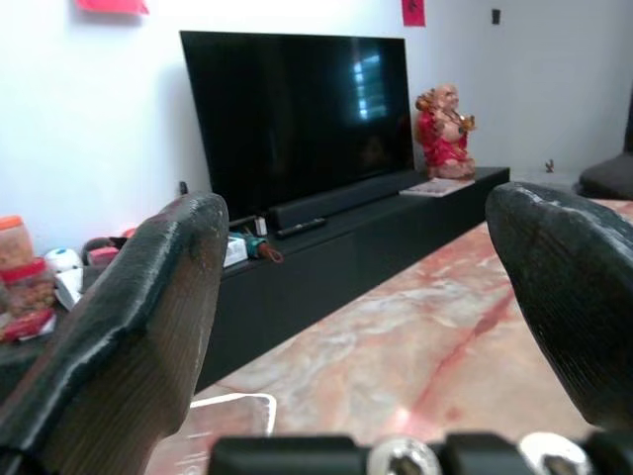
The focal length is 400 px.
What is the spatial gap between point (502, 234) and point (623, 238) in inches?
1.10

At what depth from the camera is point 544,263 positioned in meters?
0.076

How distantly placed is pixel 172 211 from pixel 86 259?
121.3 cm

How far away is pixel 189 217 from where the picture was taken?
3.01 inches

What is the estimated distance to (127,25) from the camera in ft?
3.808

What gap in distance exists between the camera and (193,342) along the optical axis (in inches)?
2.88

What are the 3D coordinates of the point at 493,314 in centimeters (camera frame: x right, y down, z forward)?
(17.5, 8.3, 39.4)

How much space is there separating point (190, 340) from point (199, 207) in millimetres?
27

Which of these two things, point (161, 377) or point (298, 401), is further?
point (298, 401)

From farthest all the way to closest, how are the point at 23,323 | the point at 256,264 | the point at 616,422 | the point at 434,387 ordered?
1. the point at 256,264
2. the point at 23,323
3. the point at 434,387
4. the point at 616,422

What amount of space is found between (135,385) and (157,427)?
13 millimetres

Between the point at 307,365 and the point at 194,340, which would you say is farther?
the point at 307,365

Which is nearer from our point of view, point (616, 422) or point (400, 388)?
point (616, 422)

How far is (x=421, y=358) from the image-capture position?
13.50 inches

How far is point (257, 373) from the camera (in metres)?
0.356

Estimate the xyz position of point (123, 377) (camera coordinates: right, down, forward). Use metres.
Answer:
(-0.029, 0.022, 0.059)

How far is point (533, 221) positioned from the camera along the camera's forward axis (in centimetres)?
7.9

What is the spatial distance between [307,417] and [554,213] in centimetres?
26.6

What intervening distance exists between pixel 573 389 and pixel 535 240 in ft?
0.093

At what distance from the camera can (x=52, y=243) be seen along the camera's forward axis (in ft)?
3.704

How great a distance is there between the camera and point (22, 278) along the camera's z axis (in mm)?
927

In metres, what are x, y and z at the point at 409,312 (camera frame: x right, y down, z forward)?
(0.098, 0.086, 0.421)

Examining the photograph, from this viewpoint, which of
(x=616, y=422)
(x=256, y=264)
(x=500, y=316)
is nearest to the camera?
(x=616, y=422)
